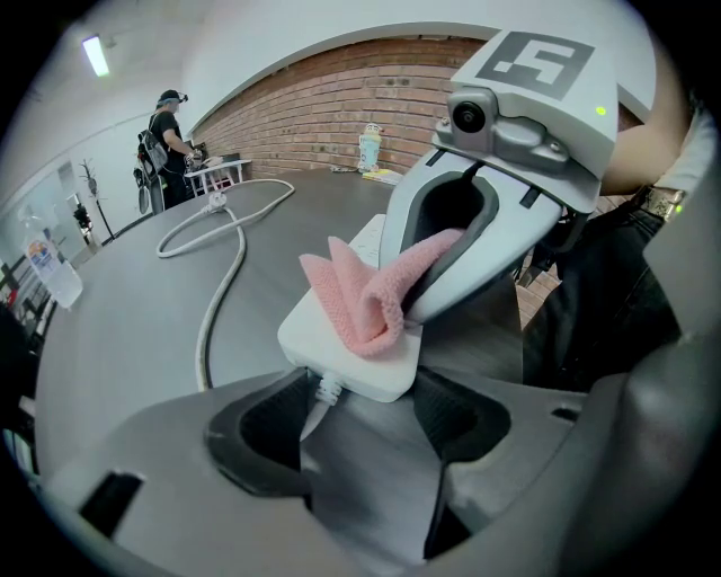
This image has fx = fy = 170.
the power strip or the point at (x=255, y=238) farther away:
the point at (x=255, y=238)
estimated depth of the point at (x=478, y=180):
0.091 m
